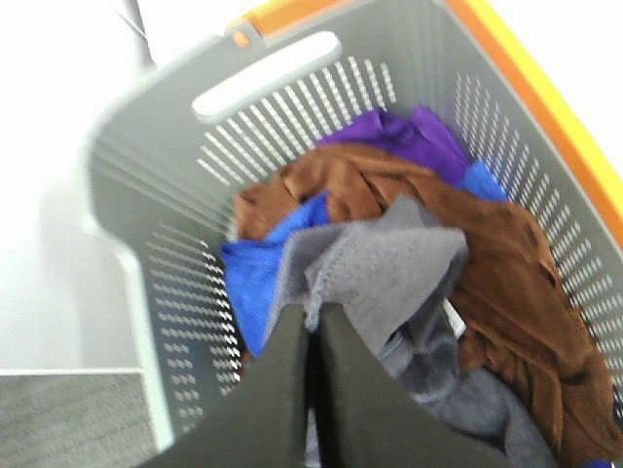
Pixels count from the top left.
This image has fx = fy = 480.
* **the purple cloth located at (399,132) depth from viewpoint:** 42 cm
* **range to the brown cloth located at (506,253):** 32 cm
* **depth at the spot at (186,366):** 32 cm
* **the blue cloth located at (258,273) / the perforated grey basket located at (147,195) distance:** 10 cm
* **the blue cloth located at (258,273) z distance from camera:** 37 cm
